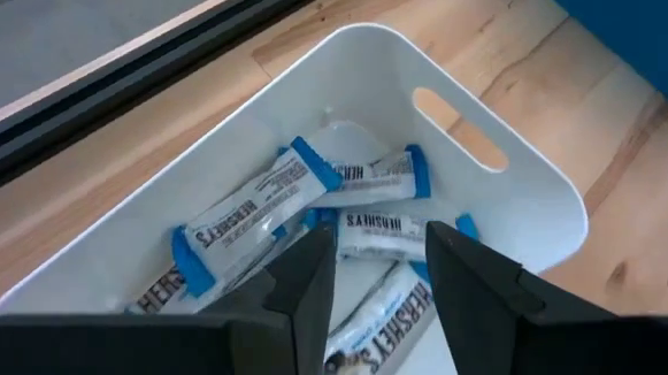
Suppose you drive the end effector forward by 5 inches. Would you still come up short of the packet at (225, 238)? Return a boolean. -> False
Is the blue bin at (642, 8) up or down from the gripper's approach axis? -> To aim directly at the blue bin at (642, 8), the end effector must shift, in its own frame, up.
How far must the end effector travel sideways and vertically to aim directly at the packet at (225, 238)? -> About 2.7 inches to the left and 1.3 inches down.
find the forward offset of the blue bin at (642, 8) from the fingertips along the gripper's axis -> Roughly 7.6 inches.
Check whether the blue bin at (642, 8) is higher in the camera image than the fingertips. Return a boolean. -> True.
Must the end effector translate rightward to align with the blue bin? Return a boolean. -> True
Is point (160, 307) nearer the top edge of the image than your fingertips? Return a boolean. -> False.
